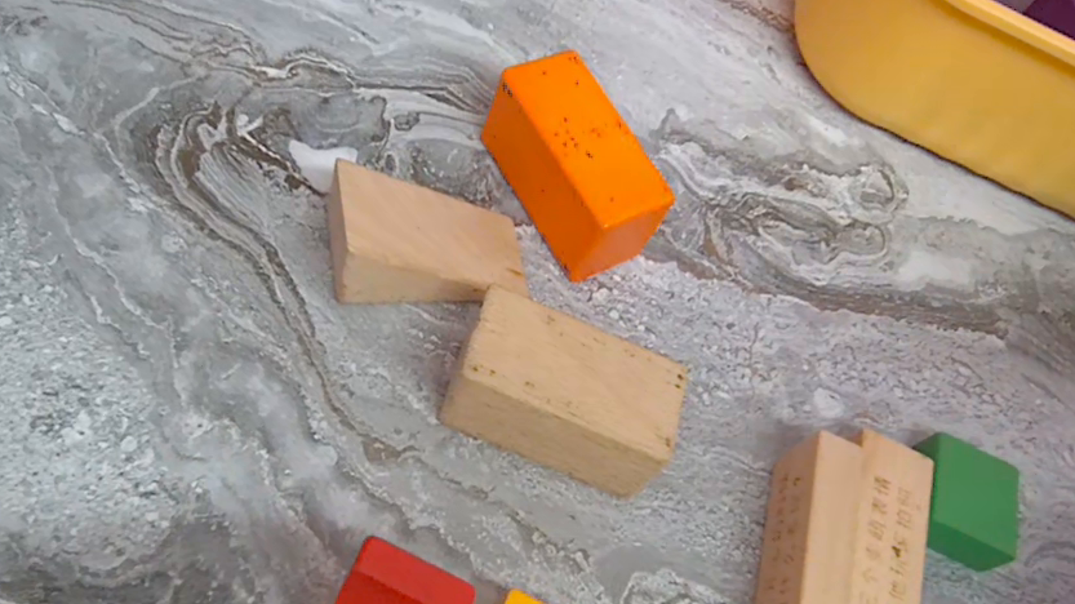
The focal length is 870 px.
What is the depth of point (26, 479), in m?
0.212
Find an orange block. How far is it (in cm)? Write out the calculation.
Position in the image: (587, 183)
Opposite edges: (518, 197), (626, 126)
Size in pixels = √((626 − 518)² + (197 − 126)²) = 129 px
True size ≈ 3.9 cm
Distance = focal length × true size / size in pixels = 870 × 3.9 / 129 = 26.3 cm
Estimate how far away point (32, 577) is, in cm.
20.4
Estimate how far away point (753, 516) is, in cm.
26.2
